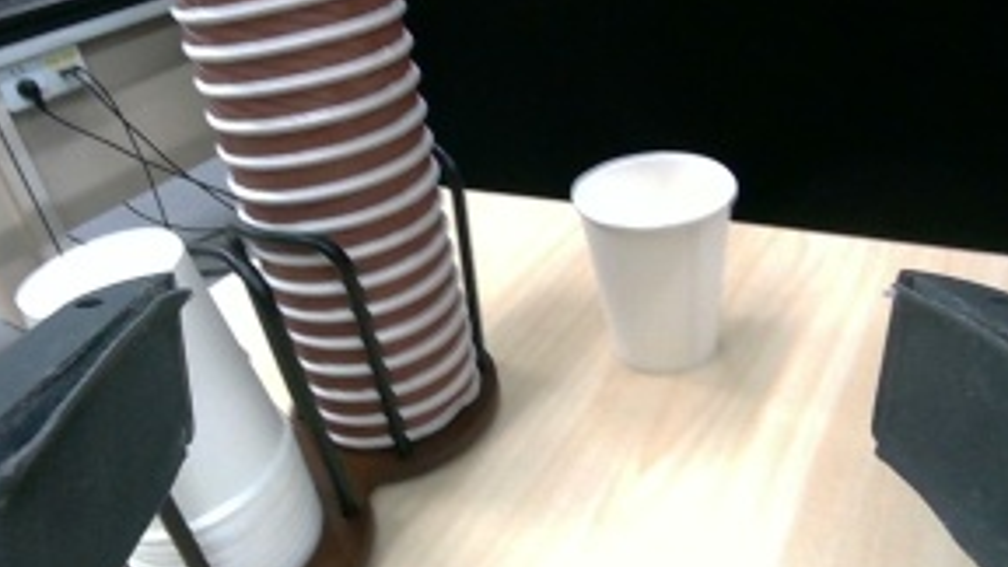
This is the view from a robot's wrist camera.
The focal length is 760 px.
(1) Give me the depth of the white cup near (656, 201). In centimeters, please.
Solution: around 37.9 cm
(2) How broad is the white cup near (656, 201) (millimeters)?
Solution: around 60 mm
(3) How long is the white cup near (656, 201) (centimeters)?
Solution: around 10.5 cm
